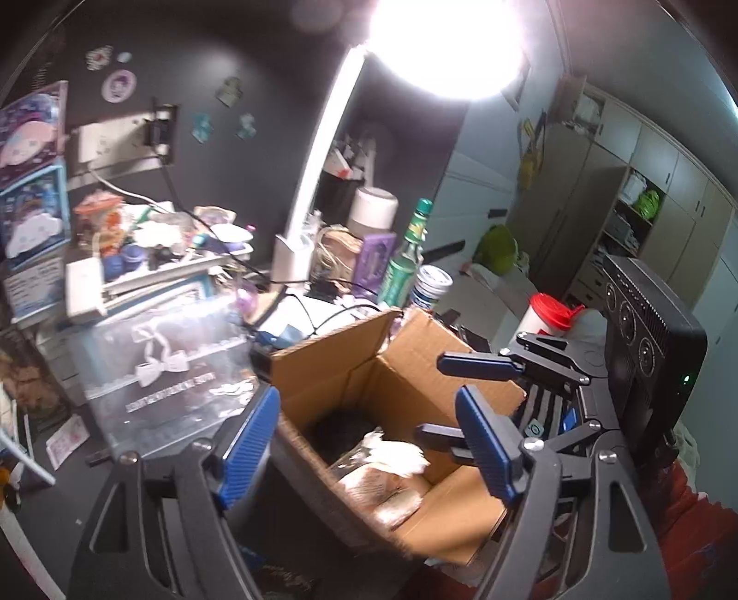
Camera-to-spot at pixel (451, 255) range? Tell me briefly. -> The depth is 109.9 centimeters.
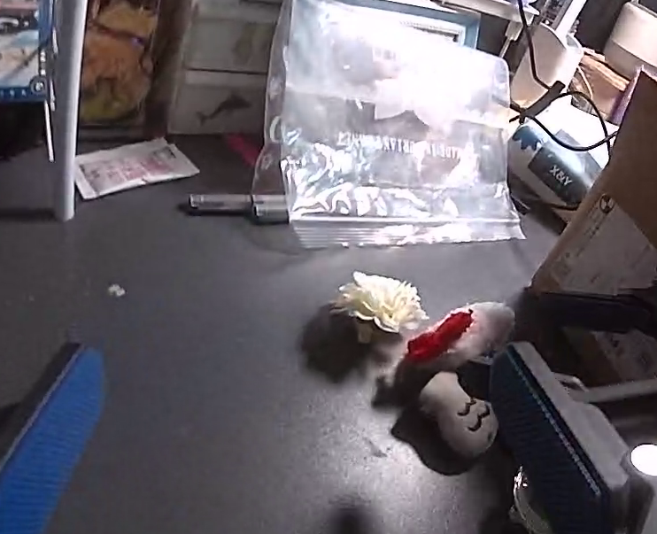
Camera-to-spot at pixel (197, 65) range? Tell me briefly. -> The depth is 35.8 centimeters.
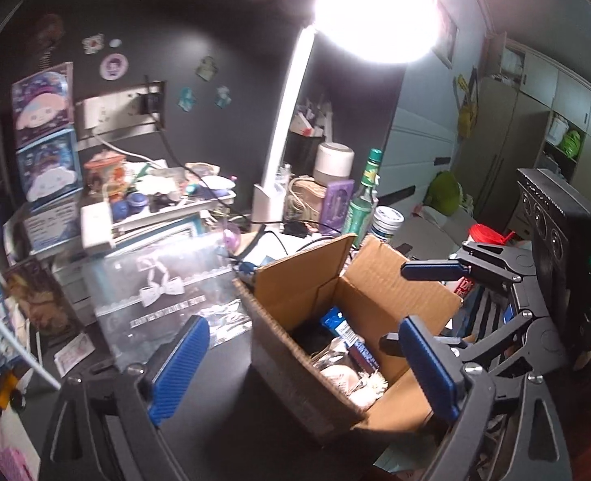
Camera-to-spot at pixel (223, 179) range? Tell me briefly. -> The depth is 38.2 centimeters.
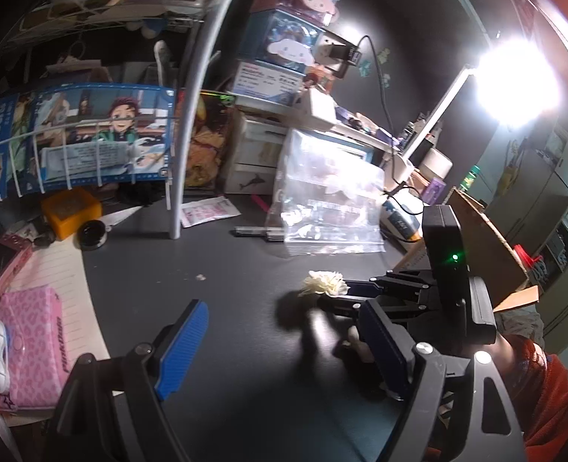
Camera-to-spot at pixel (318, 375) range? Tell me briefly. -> The depth is 18.9 centimeters.
